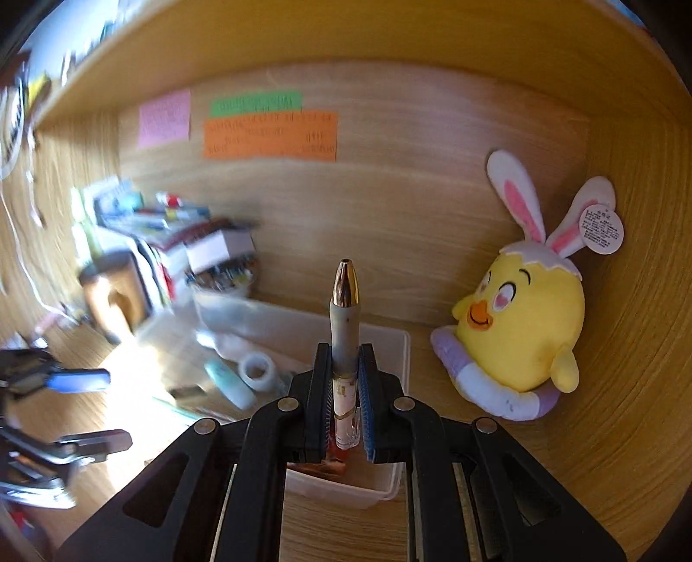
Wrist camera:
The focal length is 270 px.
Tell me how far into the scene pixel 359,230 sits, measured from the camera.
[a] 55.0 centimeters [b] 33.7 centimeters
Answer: b
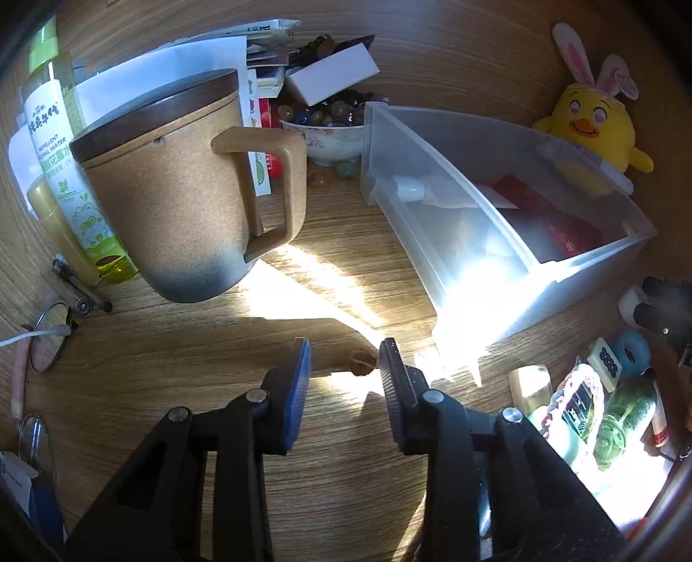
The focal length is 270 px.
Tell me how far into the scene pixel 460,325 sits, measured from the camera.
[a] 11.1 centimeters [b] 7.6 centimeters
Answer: a
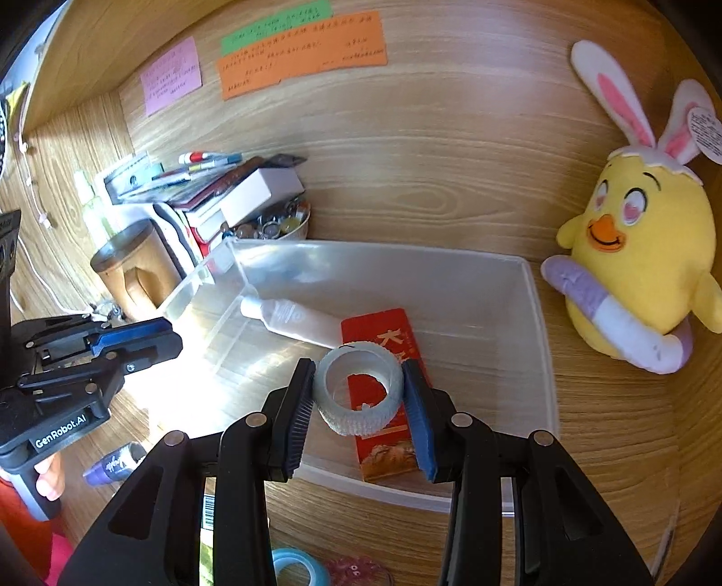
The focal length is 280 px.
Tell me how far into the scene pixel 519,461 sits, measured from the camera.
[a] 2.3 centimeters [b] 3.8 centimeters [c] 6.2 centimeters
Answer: c
